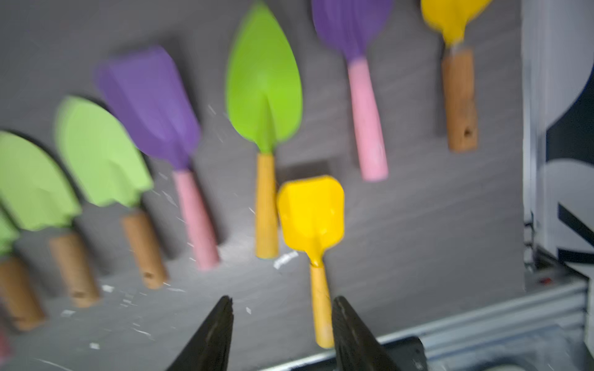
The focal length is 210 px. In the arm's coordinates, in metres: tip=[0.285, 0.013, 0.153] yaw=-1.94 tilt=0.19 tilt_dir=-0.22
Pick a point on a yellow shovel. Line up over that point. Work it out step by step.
Yellow shovel: pixel (311, 211)
Going straight down, the gripper lands at: (291, 209)
Offset right in the picture ≈ 0.019 m
Offset up in the picture ≈ -0.003 m
Picture right, in the arm's axes = (cos(yaw), sin(yaw)) = (cos(-1.94), sin(-1.94)) = (-0.361, -0.933)
Picture up, in the arm's axes = (-sin(yaw), cos(yaw)) = (0.933, -0.361)
Move = offset right × picture right + offset up × picture up = 0.019 × (-0.361, -0.933) + (-0.003) × (0.933, -0.361) = (-0.010, -0.017) m
New position = tip + move = (0.285, 0.013) + (-0.010, -0.017) = (0.275, -0.004) m
Length of the move = √((-0.010)² + (-0.017)²) = 0.01972 m
Lined up before moving (within 0.02 m)? 0.01972 < 0.02, so yes
